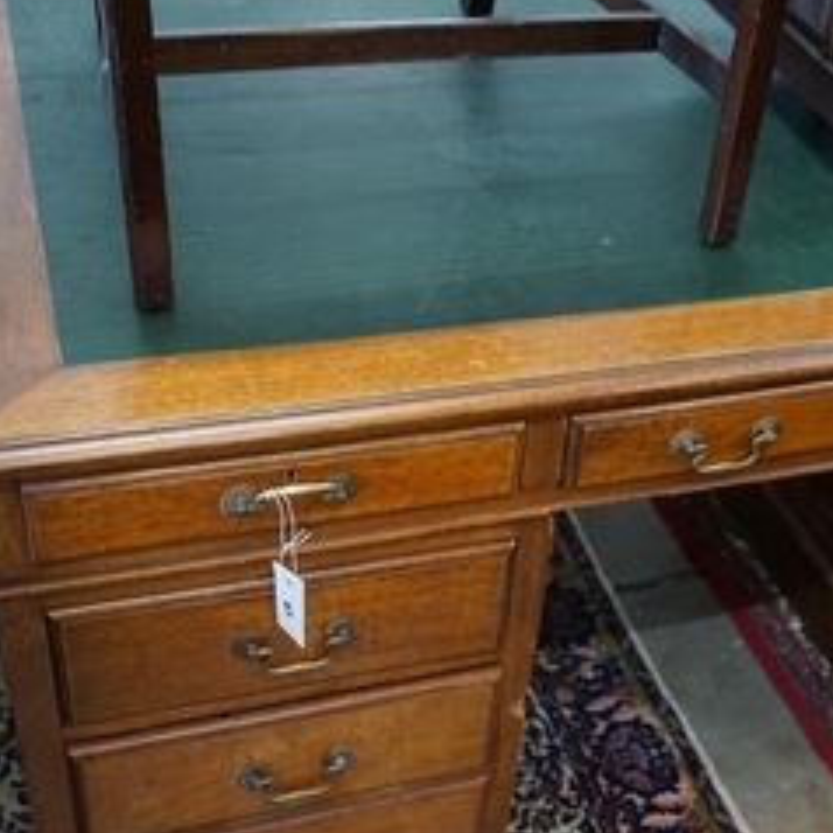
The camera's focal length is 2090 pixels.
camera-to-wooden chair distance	5.6 feet
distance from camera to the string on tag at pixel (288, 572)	5.4 feet
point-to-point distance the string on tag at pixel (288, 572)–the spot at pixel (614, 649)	2.7 feet
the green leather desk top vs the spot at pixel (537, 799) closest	The green leather desk top
